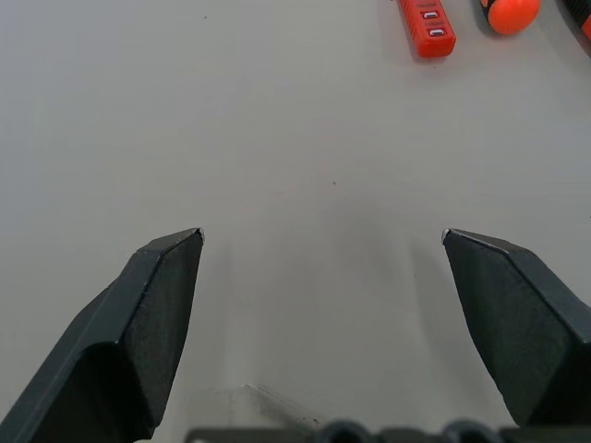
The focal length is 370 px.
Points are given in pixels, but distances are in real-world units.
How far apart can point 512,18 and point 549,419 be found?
0.179 metres

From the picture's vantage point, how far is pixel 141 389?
0.063 metres

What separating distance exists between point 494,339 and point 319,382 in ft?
0.194

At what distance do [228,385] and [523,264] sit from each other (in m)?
0.094

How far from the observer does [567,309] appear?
6.1 cm

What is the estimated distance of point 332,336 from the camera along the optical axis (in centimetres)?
12.4

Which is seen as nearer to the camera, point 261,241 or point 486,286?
point 486,286

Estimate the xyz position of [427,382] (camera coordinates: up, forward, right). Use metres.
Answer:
(-0.050, 0.114, 0.042)

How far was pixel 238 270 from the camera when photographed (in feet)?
0.446

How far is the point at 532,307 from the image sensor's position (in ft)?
0.216

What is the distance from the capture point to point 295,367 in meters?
0.120

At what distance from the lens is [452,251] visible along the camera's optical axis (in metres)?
0.099

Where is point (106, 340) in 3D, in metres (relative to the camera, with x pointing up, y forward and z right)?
(-0.019, 0.058, -0.030)

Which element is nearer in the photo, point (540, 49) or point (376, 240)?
point (376, 240)

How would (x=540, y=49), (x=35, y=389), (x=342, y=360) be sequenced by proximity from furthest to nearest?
(x=540, y=49)
(x=342, y=360)
(x=35, y=389)

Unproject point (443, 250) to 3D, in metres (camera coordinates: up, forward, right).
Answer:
(-0.010, 0.134, 0.055)

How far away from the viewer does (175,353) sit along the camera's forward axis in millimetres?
80

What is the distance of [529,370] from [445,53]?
0.156m

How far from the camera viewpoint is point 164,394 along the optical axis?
0.073 metres

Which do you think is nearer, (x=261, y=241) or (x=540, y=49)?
(x=261, y=241)

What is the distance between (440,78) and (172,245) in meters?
0.150

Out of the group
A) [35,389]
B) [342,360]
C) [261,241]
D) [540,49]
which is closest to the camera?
[35,389]
